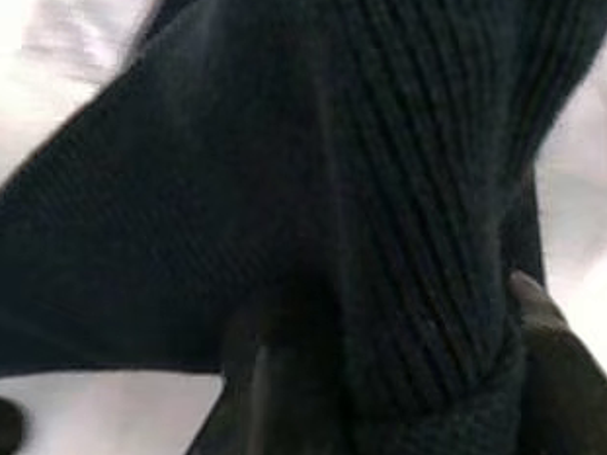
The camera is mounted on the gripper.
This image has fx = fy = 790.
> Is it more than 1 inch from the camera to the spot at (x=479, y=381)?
yes
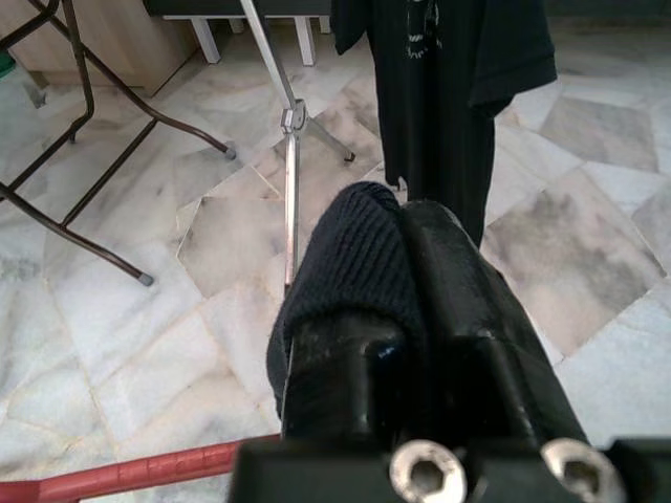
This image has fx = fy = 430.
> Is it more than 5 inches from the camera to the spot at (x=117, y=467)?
yes
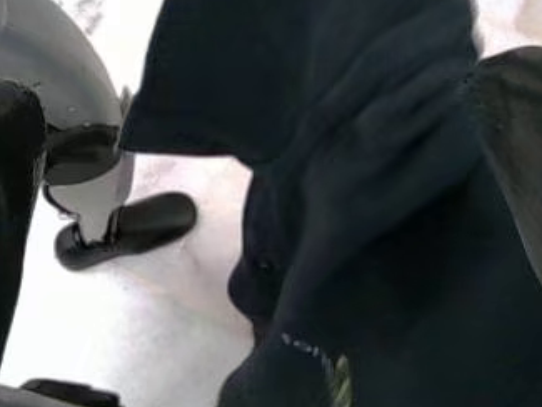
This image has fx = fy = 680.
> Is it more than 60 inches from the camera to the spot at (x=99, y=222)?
no
